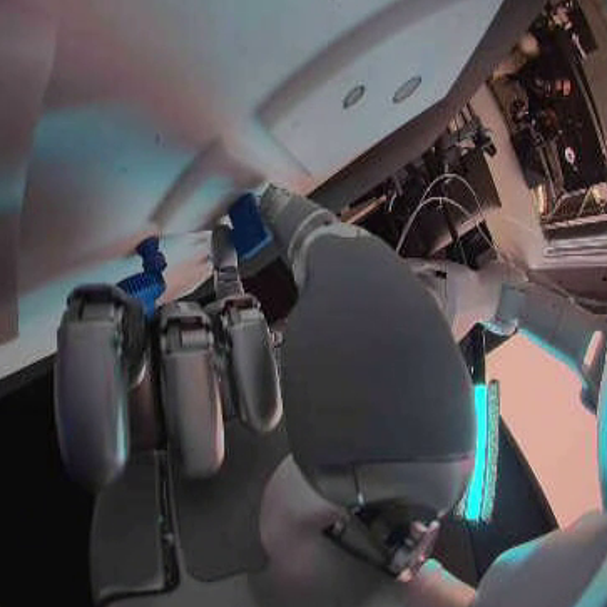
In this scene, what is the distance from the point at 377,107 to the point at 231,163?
0.10 metres

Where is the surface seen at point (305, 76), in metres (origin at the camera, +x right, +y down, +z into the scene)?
(0.002, -0.070, 0.069)

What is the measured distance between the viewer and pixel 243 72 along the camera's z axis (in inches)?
2.15

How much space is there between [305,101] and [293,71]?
0.01 meters

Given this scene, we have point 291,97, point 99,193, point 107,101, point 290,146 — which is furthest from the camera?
point 290,146

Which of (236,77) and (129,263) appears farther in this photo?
(129,263)

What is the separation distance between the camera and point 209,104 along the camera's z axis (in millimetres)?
59

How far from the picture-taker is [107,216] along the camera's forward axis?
2.62 inches

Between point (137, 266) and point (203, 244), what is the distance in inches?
2.46

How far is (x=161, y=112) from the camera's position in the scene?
49mm

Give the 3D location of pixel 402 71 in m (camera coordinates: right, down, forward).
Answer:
(0.055, -0.095, 0.087)

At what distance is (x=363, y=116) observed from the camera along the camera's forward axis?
0.12m

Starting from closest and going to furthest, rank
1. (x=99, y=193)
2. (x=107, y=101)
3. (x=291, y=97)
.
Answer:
(x=107, y=101)
(x=99, y=193)
(x=291, y=97)

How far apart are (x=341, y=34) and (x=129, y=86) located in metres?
0.07

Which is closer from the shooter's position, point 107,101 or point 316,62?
point 107,101

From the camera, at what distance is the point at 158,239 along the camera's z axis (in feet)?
0.37

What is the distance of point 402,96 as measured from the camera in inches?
4.57

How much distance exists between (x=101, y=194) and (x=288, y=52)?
7.7cm

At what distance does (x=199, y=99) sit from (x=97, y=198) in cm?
4.6

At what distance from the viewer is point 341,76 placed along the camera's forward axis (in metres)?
0.07

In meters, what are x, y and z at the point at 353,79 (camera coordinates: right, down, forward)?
(0.024, -0.077, 0.078)

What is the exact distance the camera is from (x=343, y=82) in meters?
0.08

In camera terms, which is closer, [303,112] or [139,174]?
[139,174]
